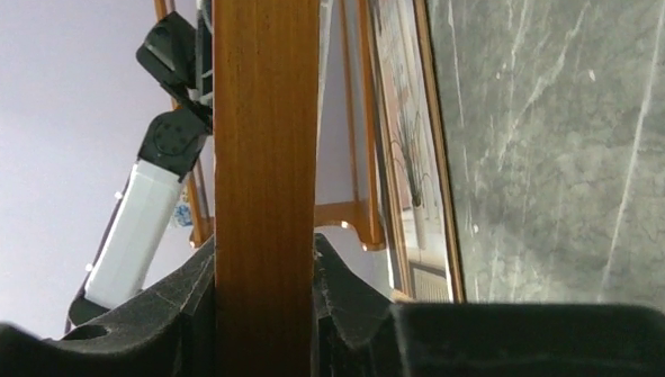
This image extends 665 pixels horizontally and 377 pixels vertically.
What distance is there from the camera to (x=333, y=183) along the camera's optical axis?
0.890 m

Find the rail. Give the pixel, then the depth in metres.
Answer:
(268, 81), 0.089 metres

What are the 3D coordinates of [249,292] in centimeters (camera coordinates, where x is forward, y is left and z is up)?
(9.7, 1.7, -2.1)

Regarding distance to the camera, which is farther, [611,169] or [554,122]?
[554,122]

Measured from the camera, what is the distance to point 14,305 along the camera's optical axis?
3.007ft

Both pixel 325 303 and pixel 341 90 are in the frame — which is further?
pixel 341 90

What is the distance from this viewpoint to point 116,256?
538 millimetres

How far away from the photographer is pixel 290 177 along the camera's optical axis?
3.66 inches

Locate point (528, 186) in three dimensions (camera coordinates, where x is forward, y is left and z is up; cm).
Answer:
(29.3, -11.3, 0.1)

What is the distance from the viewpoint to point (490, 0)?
1.018 ft

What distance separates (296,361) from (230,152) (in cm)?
4.5

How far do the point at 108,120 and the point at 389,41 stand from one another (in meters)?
0.566

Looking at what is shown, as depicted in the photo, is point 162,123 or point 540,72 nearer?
point 540,72

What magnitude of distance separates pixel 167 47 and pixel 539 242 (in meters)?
0.408

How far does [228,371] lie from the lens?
0.324ft

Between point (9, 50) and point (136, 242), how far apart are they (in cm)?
57.0

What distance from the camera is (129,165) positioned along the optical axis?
34.45 inches

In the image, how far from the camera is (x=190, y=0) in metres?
0.850
